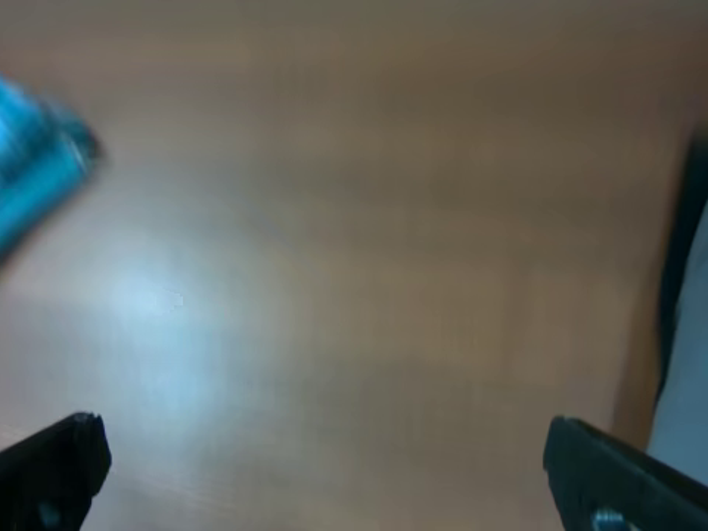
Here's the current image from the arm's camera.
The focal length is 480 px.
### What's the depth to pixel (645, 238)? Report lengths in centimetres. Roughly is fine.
43 cm

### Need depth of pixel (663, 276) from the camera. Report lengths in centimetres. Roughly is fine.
42 cm

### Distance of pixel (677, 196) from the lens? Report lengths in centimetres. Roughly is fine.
44 cm

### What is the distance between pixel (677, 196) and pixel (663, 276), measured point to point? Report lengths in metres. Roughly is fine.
0.08 m

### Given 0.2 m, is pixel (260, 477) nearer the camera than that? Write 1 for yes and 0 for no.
0

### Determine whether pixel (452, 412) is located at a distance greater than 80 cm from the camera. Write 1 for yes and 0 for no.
0

